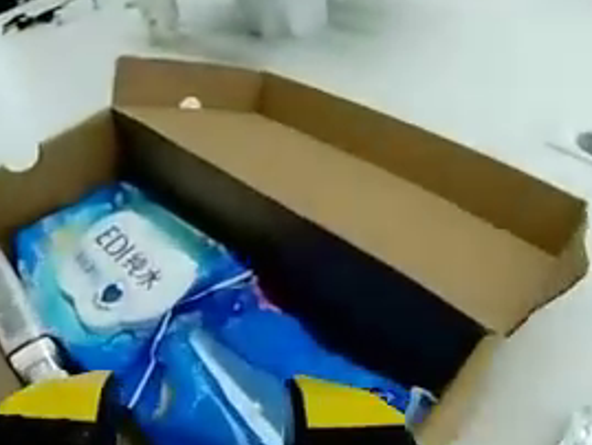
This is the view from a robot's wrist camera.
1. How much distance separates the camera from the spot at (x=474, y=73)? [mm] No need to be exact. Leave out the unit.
483
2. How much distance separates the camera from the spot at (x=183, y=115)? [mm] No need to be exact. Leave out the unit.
332
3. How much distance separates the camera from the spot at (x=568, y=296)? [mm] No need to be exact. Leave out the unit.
259
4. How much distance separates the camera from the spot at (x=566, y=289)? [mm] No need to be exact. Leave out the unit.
138
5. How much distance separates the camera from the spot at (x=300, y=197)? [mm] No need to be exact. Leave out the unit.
232
